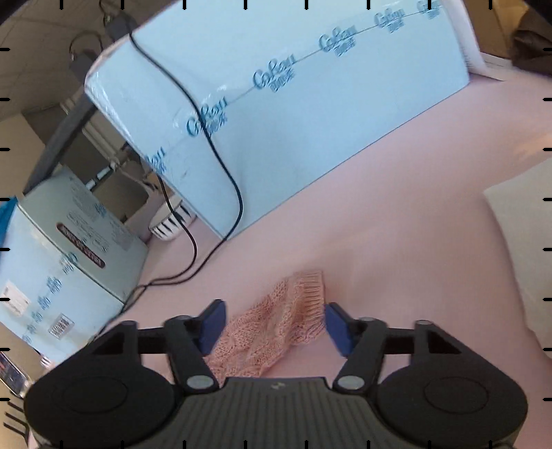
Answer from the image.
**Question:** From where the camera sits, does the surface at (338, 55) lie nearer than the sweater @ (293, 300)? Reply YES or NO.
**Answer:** NO

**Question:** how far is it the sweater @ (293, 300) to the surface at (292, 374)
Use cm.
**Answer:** roughly 5.7 cm

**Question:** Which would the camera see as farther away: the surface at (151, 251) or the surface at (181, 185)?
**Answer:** the surface at (151, 251)

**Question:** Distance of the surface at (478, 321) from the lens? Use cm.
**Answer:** roughly 11.7 cm

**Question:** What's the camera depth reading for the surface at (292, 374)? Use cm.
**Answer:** roughly 16.9 cm

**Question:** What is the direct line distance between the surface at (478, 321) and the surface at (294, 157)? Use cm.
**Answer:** roughly 25.7 cm

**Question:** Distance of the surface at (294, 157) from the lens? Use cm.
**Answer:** roughly 29.9 cm

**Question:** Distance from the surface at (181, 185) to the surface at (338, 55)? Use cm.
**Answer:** roughly 24.2 cm

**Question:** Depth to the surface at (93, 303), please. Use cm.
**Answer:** roughly 38.4 cm

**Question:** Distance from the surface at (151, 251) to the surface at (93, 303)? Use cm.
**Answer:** roughly 17.4 cm

